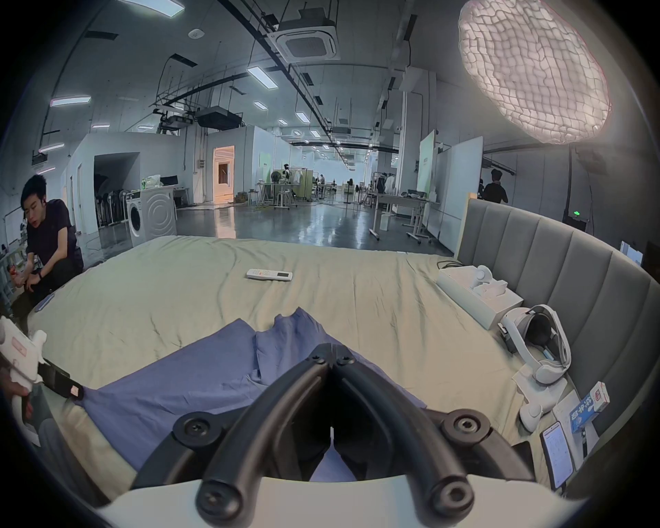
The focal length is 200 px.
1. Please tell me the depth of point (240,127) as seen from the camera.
219.2 inches from the camera.
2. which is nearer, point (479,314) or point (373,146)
Going with point (479,314).
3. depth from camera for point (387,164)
Around 243.3 inches.
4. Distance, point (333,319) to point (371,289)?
The distance is about 8.0 inches.
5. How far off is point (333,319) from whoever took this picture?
It's 18.6 inches away.
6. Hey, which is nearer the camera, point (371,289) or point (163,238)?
Pretty sure it's point (371,289).
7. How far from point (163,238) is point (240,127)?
About 274.7 inches apart.
